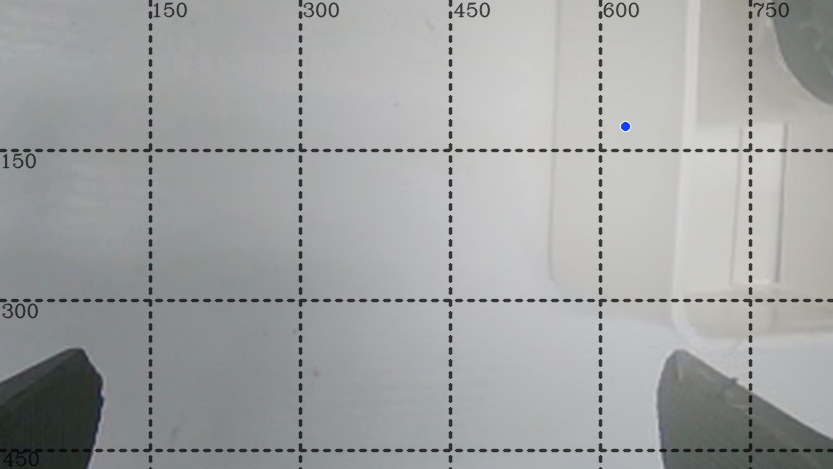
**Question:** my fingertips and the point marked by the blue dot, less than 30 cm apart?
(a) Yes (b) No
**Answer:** (a)

